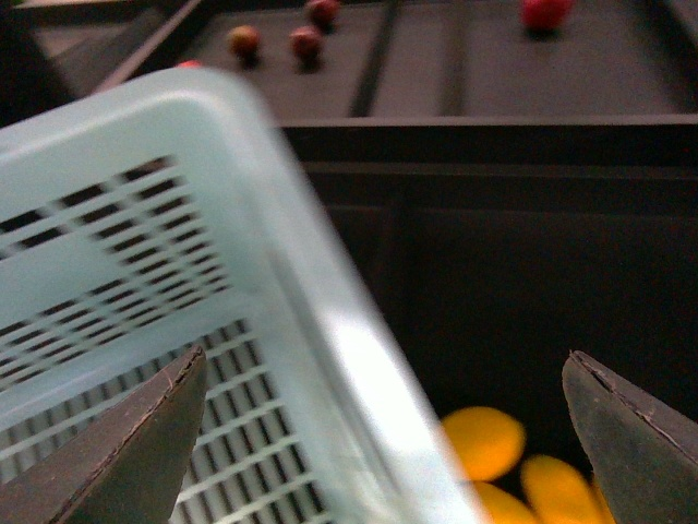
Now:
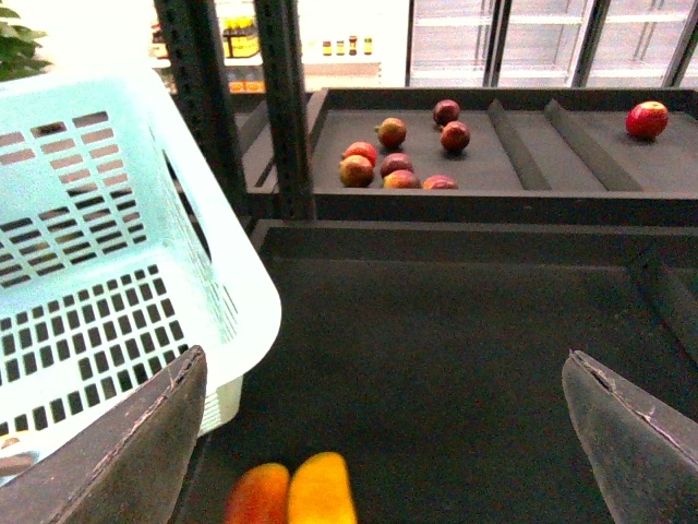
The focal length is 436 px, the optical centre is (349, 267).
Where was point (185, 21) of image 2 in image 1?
out of view
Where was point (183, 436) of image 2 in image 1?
on the gripper
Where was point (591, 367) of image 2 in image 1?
on the gripper
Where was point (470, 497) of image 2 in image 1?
out of view
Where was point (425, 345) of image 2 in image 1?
[555, 331]
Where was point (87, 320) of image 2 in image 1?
hidden
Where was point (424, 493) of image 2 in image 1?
out of view
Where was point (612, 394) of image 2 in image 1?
on the gripper
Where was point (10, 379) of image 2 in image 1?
hidden
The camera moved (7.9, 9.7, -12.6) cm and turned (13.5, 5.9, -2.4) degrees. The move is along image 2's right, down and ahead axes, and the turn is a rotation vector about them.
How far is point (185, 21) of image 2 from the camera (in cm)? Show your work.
Same point in image 1: out of view, so can't triangulate
Depth by eye ≈ 40.3 cm
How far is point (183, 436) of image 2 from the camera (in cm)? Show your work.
Same point in image 1: it moves with the camera, so can't triangulate
Depth by eye ≈ 8.7 cm
